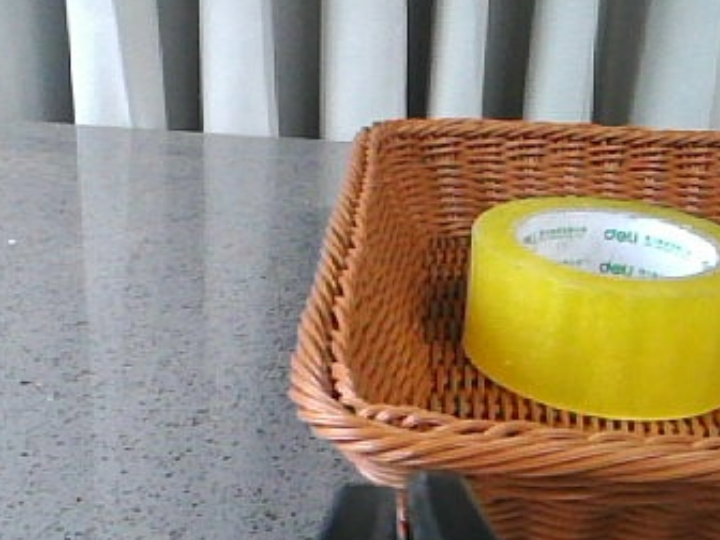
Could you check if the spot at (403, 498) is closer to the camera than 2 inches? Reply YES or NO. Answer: NO
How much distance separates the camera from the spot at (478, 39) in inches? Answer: 29
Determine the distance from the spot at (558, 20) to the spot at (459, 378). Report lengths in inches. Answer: 16
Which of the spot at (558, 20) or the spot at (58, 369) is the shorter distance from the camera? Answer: spot at (58, 369)
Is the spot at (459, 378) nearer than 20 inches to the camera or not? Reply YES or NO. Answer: YES
